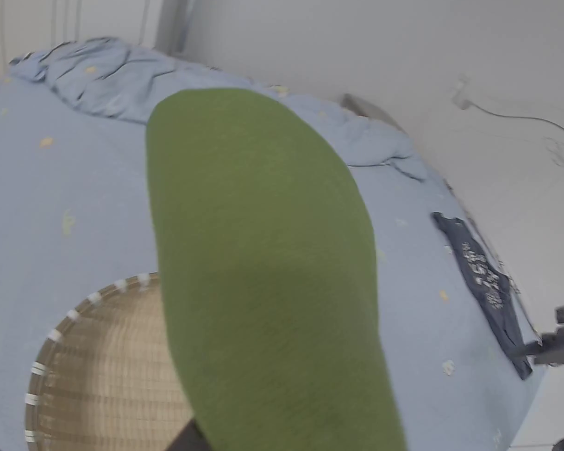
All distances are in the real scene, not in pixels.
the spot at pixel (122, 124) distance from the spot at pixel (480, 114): 1572 millimetres
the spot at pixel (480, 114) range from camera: 979 millimetres
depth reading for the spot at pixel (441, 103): 1208 millimetres
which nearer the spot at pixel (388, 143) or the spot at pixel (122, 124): The spot at pixel (122, 124)
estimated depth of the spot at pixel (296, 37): 1250 millimetres
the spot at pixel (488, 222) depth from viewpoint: 953 millimetres
